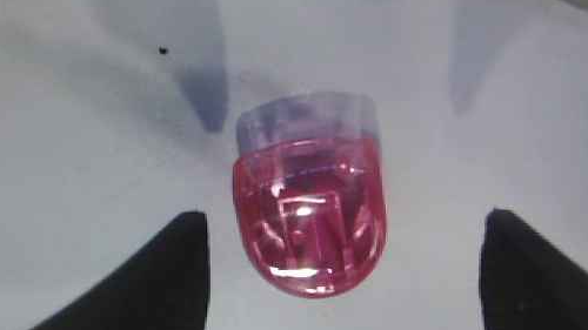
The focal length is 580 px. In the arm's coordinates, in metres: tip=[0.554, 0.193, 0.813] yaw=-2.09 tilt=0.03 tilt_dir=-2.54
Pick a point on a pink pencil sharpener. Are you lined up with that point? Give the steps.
Pink pencil sharpener: pixel (307, 179)
Where the gripper would land: (344, 199)
Gap right in the picture ≈ -0.009 m
Gap up in the picture ≈ 0.005 m
Picture right, in the arm's axes = (cos(yaw), sin(yaw)) = (cos(-2.09), sin(-2.09)) = (-0.496, -0.868)
Picture up, in the arm's axes = (-sin(yaw), cos(yaw)) = (0.868, -0.496)
Move = gap right × picture right + gap up × picture up = -0.009 × (-0.496, -0.868) + 0.005 × (0.868, -0.496) = (0.009, 0.005) m
New position = tip + move = (0.554, 0.193) + (0.009, 0.005) = (0.563, 0.198) m
Distance to move = √(0.009² + 0.005²) = 0.010 m
Lined up (within 0.02 m)? 0.010 < 0.02, so yes
